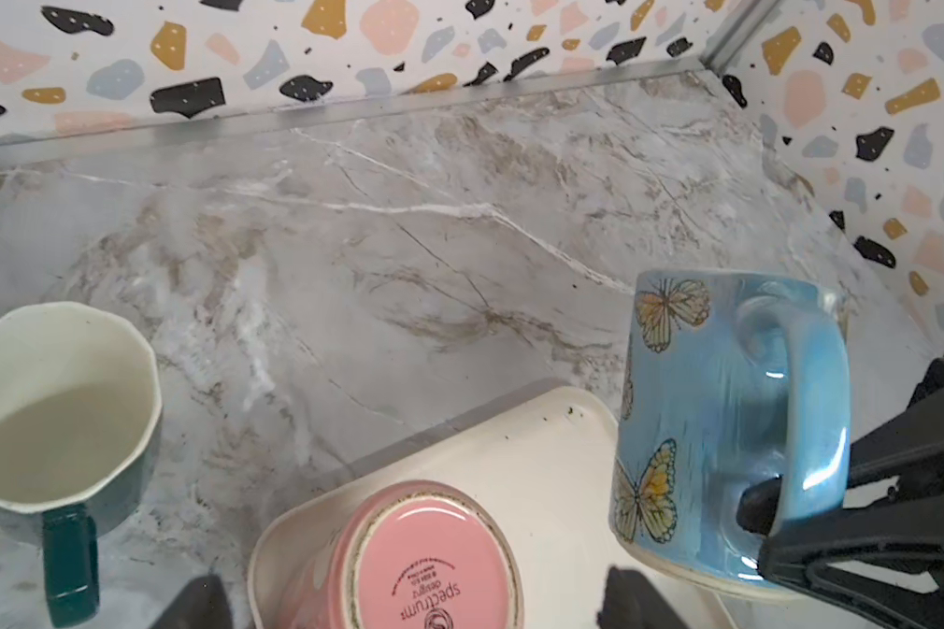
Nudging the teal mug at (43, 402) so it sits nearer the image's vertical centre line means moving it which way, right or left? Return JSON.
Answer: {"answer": "right"}
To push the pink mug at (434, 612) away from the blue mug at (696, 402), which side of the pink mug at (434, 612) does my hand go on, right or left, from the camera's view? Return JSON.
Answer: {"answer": "right"}
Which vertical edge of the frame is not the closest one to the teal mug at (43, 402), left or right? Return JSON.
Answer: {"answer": "right"}
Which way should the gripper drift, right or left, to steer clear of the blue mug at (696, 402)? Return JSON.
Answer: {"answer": "left"}
